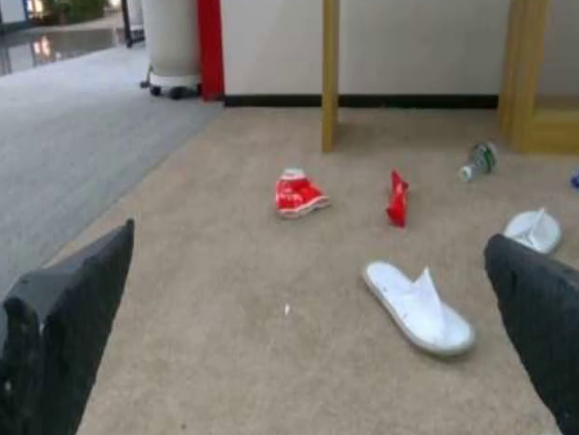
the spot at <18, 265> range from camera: 100 centimetres
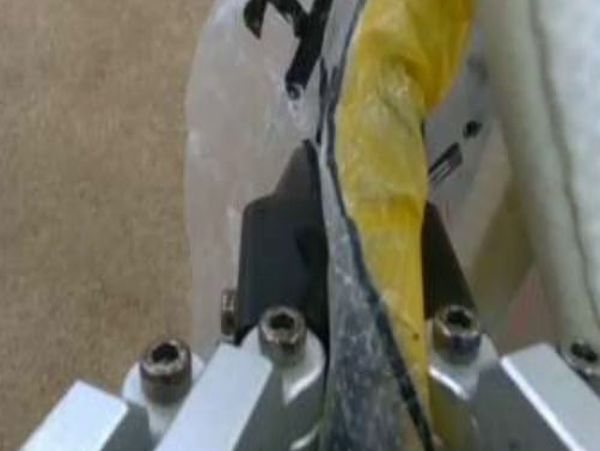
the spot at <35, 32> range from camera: 52 centimetres
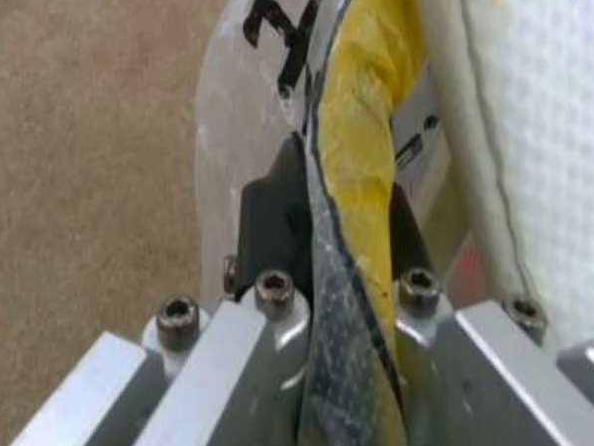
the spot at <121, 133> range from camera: 46 centimetres
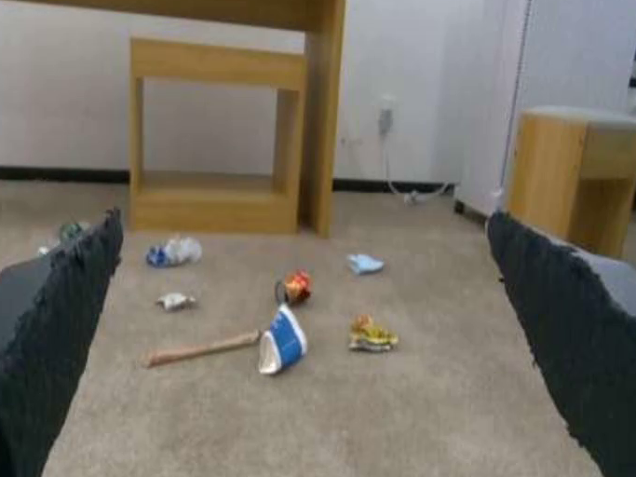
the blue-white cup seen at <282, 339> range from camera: 90 centimetres
